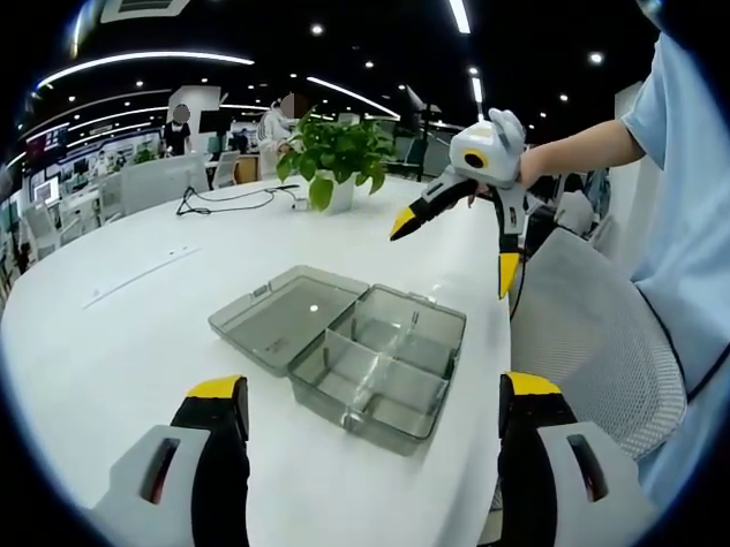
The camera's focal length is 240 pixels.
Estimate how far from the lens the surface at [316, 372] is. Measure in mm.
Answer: 209 mm
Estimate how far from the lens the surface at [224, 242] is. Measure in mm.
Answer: 451 mm
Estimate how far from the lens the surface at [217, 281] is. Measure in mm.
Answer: 327 mm
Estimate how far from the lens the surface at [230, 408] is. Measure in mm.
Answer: 70 mm
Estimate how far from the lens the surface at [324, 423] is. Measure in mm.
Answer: 173 mm
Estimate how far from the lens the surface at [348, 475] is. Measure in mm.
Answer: 133 mm
